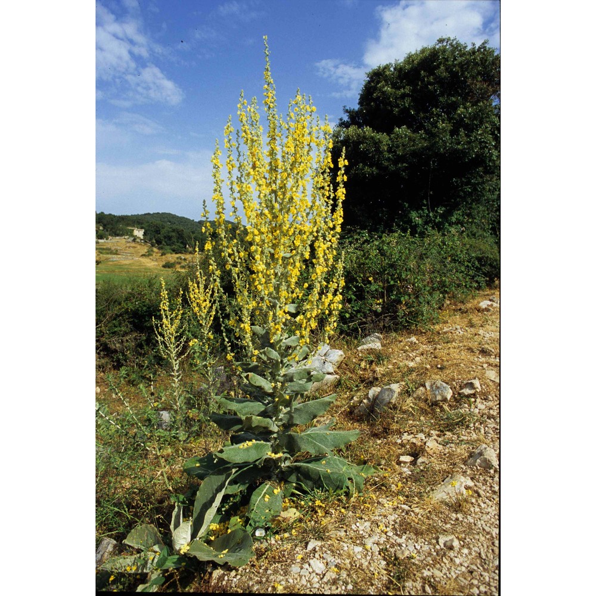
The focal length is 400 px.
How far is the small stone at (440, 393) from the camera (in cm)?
387.7
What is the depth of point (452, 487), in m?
2.635
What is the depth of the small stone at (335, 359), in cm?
547.7
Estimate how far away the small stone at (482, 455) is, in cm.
285.2
